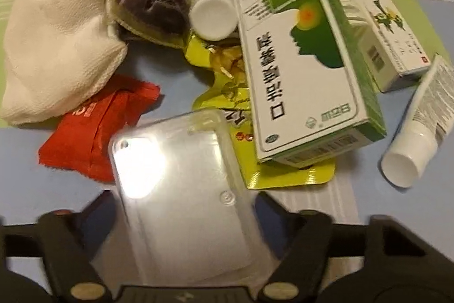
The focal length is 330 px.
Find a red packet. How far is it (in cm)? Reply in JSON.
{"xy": [77, 145], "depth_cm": 16.3}
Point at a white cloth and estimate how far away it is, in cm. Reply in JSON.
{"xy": [62, 47], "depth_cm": 16.1}
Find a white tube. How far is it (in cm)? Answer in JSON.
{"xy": [440, 93], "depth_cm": 19.6}
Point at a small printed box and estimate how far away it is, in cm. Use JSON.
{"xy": [315, 109], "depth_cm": 13.2}
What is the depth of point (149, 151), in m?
0.14
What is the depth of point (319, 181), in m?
0.16
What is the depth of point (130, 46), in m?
0.22
